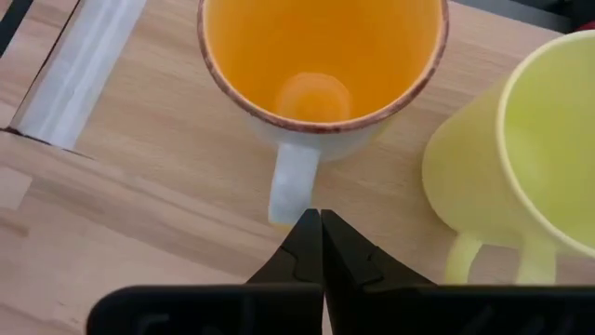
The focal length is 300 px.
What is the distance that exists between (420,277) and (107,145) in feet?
0.713

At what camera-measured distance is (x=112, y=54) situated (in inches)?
8.70

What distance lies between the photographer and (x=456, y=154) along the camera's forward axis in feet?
0.462

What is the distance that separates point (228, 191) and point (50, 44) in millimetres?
379

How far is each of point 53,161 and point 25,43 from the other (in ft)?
0.554

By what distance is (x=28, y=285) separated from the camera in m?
0.333

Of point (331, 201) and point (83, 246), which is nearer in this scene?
point (331, 201)

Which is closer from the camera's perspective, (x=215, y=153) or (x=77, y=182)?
(x=215, y=153)

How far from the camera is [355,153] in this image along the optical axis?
20.3cm

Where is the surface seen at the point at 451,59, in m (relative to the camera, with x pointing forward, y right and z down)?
(0.213, 0.111, -0.079)

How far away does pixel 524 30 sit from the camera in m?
0.214

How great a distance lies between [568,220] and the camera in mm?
150

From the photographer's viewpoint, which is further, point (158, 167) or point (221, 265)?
point (221, 265)

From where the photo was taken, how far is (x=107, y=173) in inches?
14.07

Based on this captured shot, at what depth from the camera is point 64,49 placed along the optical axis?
0.223 m

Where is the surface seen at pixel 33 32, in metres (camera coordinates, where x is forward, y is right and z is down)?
(0.394, -0.346, -0.181)

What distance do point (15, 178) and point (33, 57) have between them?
0.520 ft
